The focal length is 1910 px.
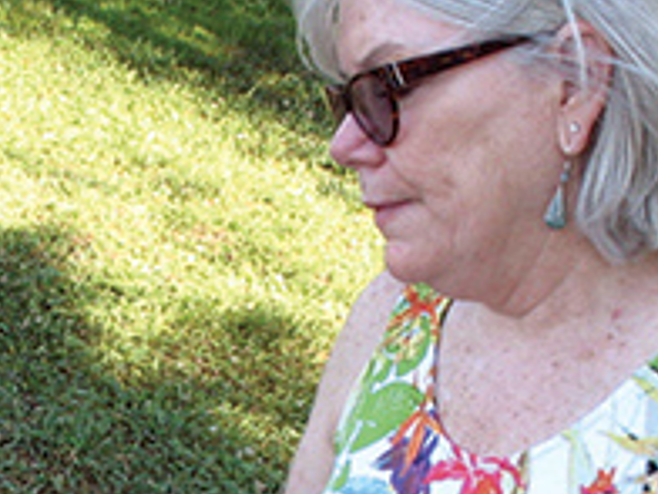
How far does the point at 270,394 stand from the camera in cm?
715

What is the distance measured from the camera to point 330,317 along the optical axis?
8.05 metres

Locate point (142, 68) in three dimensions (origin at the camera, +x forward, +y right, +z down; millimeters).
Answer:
(11048, -1069, -1030)

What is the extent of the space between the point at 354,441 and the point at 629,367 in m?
0.39

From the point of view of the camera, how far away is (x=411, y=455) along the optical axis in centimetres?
238

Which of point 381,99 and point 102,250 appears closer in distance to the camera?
point 381,99

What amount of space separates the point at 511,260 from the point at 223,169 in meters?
7.54

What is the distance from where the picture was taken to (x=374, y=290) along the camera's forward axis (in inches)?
107

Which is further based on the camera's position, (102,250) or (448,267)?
(102,250)

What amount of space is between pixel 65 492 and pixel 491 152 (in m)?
4.02

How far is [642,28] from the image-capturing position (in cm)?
218

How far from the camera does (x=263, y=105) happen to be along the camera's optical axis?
11.1 metres

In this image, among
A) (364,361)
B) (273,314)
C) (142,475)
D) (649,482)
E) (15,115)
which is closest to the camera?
(649,482)

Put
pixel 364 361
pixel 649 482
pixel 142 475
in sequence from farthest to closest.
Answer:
pixel 142 475, pixel 364 361, pixel 649 482

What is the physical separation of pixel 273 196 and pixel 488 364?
284 inches

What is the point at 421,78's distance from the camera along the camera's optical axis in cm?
223

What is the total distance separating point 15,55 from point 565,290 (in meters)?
8.53

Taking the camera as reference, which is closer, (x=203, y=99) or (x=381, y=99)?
(x=381, y=99)

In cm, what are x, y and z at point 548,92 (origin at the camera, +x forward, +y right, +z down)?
(222, 24, -17)

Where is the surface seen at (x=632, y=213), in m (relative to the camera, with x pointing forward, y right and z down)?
(2.24, 0.33, -0.04)

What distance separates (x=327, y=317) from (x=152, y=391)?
1.31 metres

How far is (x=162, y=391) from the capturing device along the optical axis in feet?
22.6

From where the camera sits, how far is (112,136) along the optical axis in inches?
388
